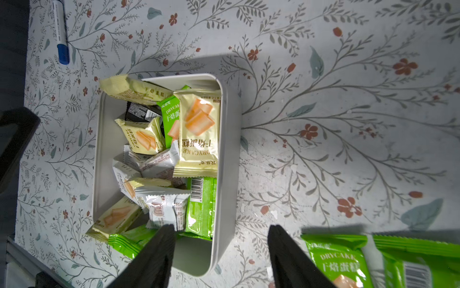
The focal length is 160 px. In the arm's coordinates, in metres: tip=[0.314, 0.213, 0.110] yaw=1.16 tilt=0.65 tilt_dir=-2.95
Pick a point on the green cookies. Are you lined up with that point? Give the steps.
Green cookies: pixel (348, 261)
Going straight down, the gripper lands at: (258, 192)
Offset right in the image ≈ 0.084 m
Offset up in the image ≈ -0.047 m
Image right, in the arm's axes = (cos(yaw), sin(yaw)) = (cos(1.16), sin(1.16)) = (0.399, 0.917)
Image up, in the arm's axes = (-sin(yaw), cos(yaw)) = (-0.917, 0.399)
Move = offset right * image right + offset up * image up = 0.084 * (0.399, 0.917) + (-0.047) * (-0.917, 0.399) = (0.077, 0.058) m
New position = tip + move = (0.314, 0.213) + (0.077, 0.058) = (0.391, 0.271) m
Length of the move = sqrt(0.077^2 + 0.058^2) = 0.096 m
Lined up (within 0.02 m)? 0.096 >= 0.02, so no
